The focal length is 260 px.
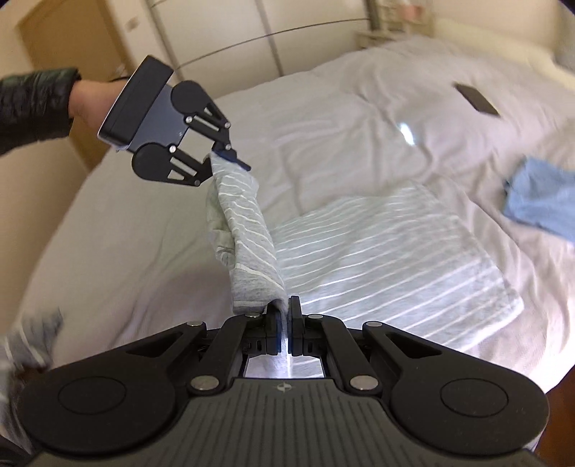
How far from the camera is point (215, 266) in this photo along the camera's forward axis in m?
0.43

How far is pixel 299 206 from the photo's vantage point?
0.49 m

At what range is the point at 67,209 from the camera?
1.55 metres

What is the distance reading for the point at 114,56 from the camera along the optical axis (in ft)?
4.33

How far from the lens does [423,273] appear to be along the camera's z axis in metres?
0.30

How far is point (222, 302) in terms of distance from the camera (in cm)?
37.2

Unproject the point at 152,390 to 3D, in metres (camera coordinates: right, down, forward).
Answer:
(-0.030, 0.034, 0.050)

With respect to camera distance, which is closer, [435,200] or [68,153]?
[435,200]

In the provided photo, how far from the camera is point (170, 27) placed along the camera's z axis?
1370mm

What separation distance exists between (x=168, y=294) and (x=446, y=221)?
18.35 inches

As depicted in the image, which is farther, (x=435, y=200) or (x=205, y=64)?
(x=205, y=64)

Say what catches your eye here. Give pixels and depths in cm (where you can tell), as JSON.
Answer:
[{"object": "lifted cloth", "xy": [248, 236]}, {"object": "duvet", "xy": [359, 138], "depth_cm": 59.5}]

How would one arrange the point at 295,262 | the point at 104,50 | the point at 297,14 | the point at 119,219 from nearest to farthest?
the point at 295,262 < the point at 119,219 < the point at 104,50 < the point at 297,14

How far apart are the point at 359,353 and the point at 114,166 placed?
118.1 cm

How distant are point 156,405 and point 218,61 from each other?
89.85 inches

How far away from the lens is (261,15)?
4.915ft

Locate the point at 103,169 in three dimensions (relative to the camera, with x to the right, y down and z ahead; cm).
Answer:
(-80.3, -33.0, 95.7)

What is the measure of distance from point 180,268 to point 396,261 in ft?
1.16
